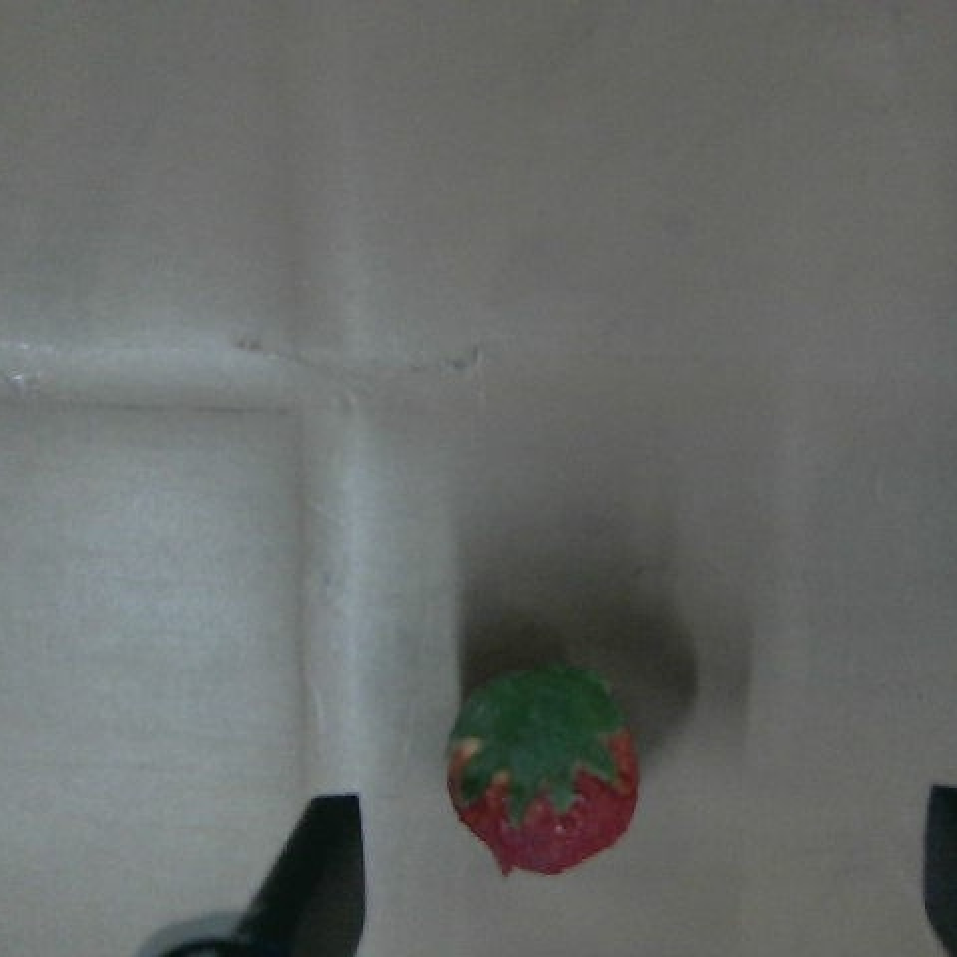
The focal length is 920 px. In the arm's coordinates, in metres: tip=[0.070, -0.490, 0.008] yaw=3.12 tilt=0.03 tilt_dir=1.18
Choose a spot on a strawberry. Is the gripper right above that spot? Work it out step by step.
Strawberry: at (541, 770)
Going straight down, the gripper lands at: (636, 786)
Error right in the picture: about -0.016 m
Error up in the picture: about 0.016 m
Picture right, in the arm's axes = (cos(yaw), sin(yaw)) = (cos(3.12), sin(3.12)) = (-1.000, 0.022)
Picture up, in the arm's axes = (-sin(yaw), cos(yaw)) = (-0.022, -1.000)
Move = error right * picture right + error up * picture up = -0.016 * (-1.000, 0.022) + 0.016 * (-0.022, -1.000) = (0.016, -0.016) m
New position = tip + move = (0.070, -0.490) + (0.016, -0.016) = (0.086, -0.506) m
Distance to move = sqrt(0.016^2 + (-0.016)^2) = 0.023 m
Lined up (within 0.02 m)? 0.023 >= 0.02, so no
